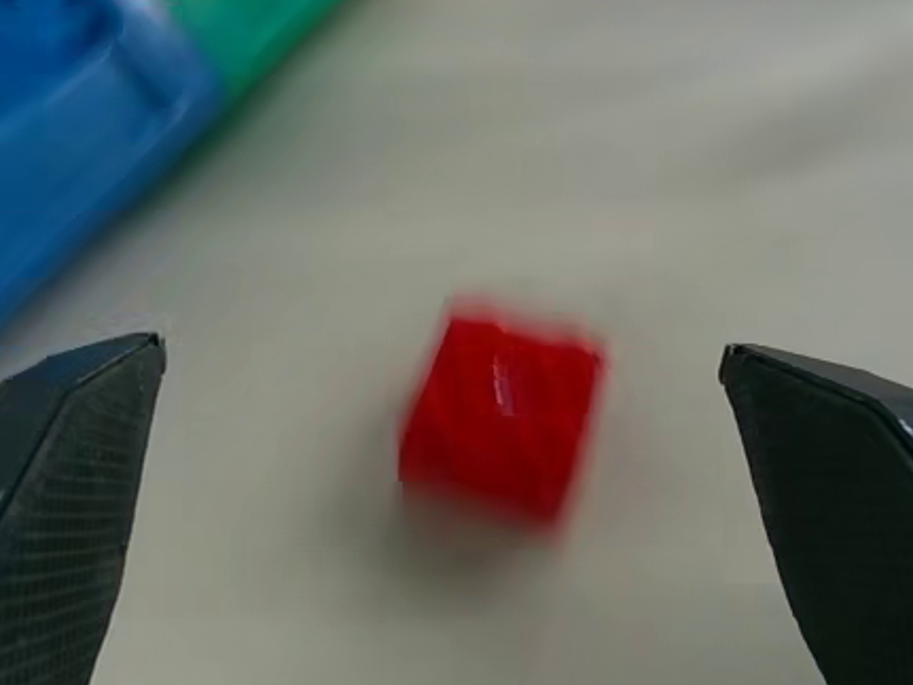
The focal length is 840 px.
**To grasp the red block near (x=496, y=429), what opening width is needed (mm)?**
30

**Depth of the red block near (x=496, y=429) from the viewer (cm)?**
14.4

